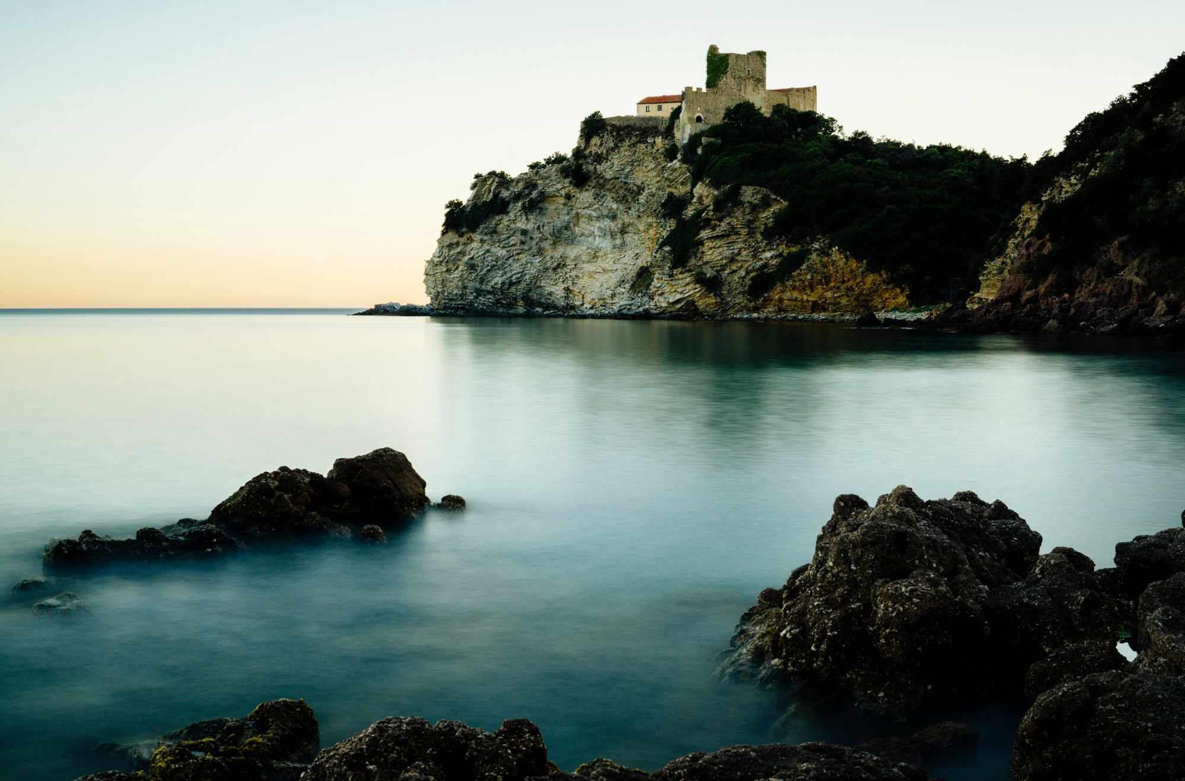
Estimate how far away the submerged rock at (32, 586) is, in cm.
745.7
